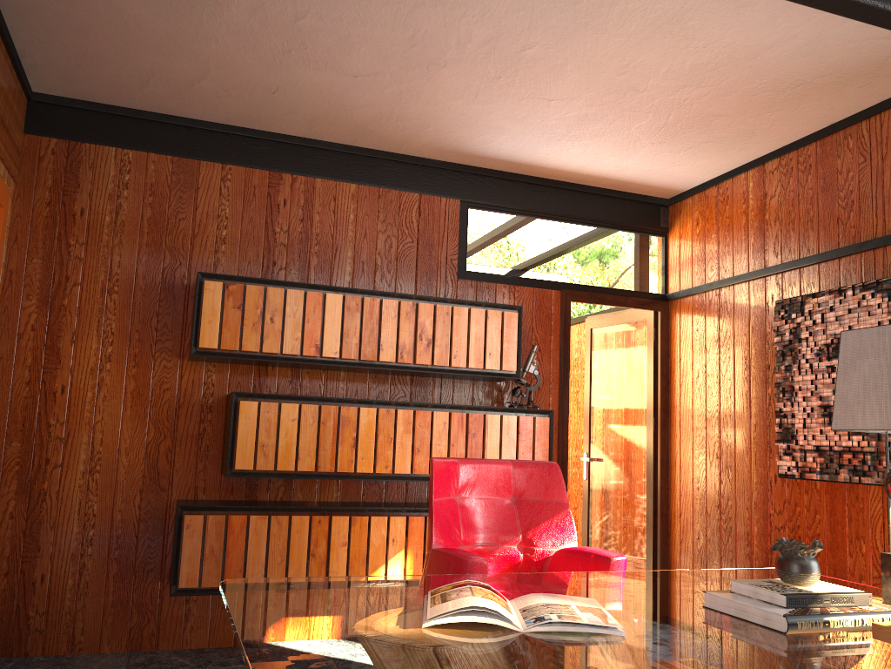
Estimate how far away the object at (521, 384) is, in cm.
417.2
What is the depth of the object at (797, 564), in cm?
191.3
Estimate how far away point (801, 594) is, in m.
1.873
